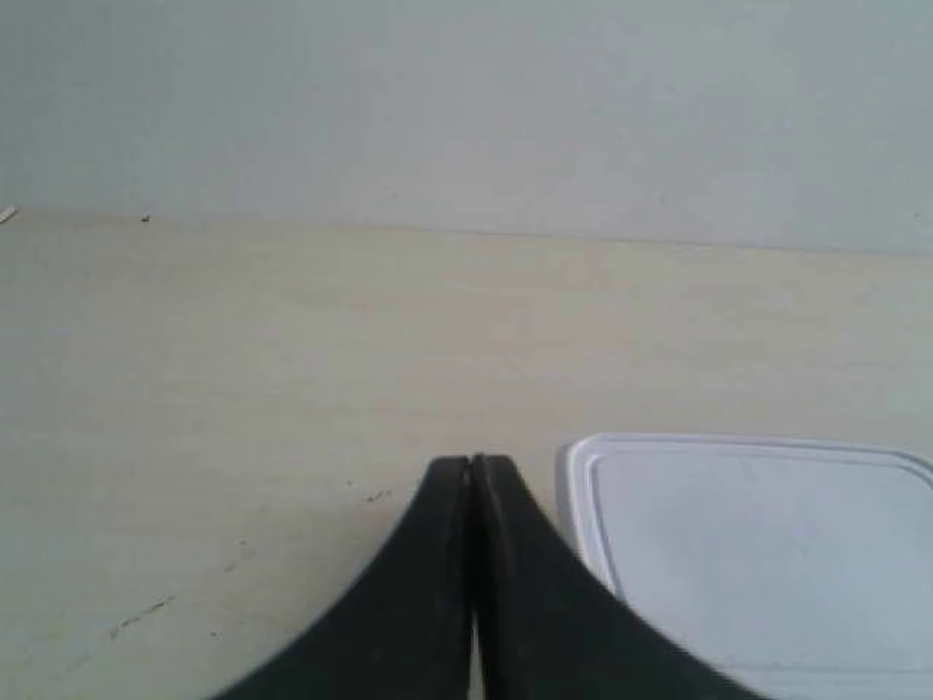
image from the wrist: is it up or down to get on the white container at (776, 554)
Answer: To point right at the white container, the image-frame shift for the gripper is down.
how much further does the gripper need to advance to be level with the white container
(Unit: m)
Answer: In the pointing direction, the distance still to close between the jaws and the white container is 0.135 metres.
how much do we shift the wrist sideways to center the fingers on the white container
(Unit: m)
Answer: The left-right offset of the white container with respect to the end effector is 0.122 metres to the right.
